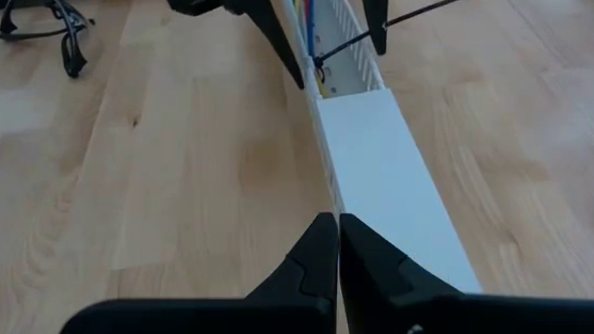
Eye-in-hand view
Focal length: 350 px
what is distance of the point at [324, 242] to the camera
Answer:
About 8.4 cm.
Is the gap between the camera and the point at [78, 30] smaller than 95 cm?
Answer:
Yes.
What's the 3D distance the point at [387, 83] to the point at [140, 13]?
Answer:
About 30.3 cm.
